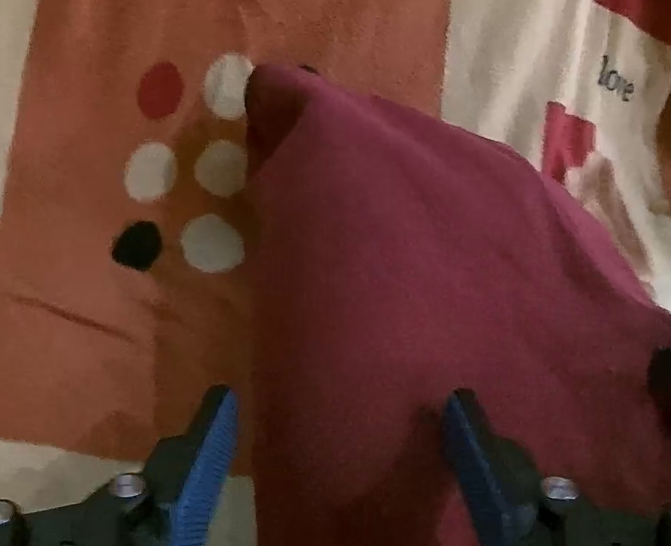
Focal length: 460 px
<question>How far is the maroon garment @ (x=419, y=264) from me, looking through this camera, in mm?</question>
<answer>150 millimeters</answer>
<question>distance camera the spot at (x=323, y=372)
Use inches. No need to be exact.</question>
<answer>5 inches</answer>
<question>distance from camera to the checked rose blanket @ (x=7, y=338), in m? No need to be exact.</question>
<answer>0.16 meters</answer>
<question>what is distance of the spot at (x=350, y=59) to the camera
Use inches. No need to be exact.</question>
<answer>10 inches</answer>
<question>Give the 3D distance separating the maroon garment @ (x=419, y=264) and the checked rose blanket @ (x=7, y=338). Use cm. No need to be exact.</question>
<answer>17 centimeters</answer>
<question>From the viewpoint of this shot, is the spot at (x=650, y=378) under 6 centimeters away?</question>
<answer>no</answer>
